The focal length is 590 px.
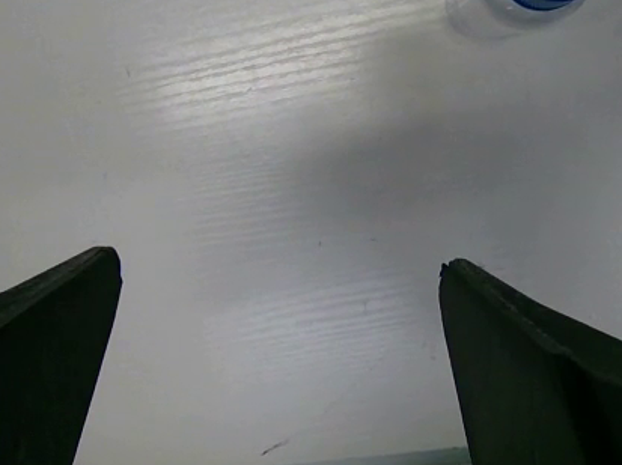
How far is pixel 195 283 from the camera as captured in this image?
279 millimetres

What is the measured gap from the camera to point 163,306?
28.5 centimetres

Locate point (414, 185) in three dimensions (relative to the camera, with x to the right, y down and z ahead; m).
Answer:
(0.044, -0.020, 0.254)

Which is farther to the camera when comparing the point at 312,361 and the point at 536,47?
the point at 312,361

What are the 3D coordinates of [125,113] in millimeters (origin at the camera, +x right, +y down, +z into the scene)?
(-83, -53, 261)

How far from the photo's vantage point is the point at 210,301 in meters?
0.281

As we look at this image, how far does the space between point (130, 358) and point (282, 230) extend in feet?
0.340

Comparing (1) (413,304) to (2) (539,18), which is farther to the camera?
(1) (413,304)

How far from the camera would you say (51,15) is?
25.2cm

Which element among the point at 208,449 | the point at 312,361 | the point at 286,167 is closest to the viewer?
the point at 286,167

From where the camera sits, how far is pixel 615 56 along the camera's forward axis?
0.230 m

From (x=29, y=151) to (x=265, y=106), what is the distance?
0.377 ft

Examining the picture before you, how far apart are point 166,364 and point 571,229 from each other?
0.198m

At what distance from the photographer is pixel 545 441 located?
0.292 feet

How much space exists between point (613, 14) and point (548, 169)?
2.54 inches

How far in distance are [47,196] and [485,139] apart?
0.659 feet

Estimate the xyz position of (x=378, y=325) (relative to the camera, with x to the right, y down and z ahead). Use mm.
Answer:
(31, 42, 274)

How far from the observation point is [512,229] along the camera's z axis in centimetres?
25.4

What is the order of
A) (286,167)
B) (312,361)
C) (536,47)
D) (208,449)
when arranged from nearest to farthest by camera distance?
(536,47) → (286,167) → (312,361) → (208,449)

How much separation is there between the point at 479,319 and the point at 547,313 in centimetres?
1.7

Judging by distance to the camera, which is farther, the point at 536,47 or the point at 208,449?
the point at 208,449

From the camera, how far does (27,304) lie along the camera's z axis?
10.4 centimetres

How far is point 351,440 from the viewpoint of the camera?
29.2 cm
